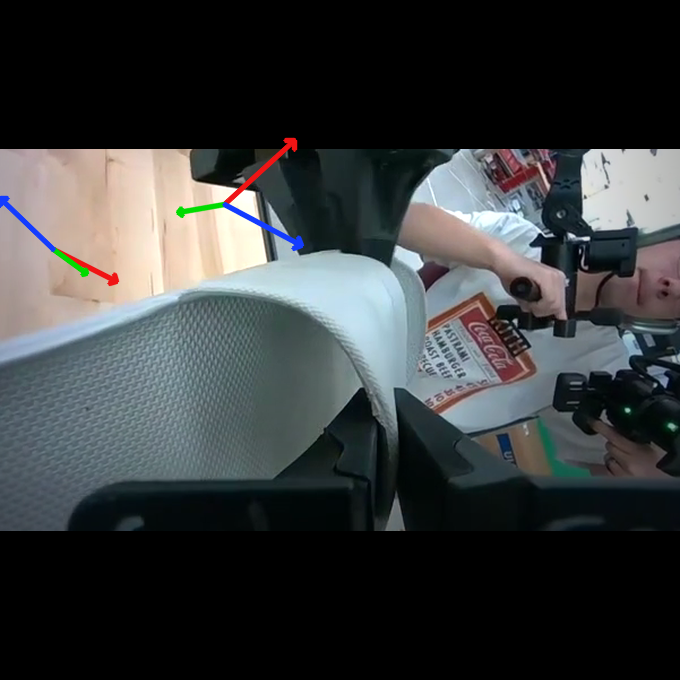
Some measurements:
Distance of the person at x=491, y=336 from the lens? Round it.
0.72 m
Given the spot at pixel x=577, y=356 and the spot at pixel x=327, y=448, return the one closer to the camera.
the spot at pixel x=327, y=448
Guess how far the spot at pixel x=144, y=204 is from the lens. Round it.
0.43 m
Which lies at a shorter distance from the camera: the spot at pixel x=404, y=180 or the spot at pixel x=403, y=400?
the spot at pixel x=403, y=400
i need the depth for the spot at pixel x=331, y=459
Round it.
0.06 m
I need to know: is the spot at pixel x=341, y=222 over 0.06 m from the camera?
yes
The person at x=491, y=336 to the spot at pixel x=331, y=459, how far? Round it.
0.72 m
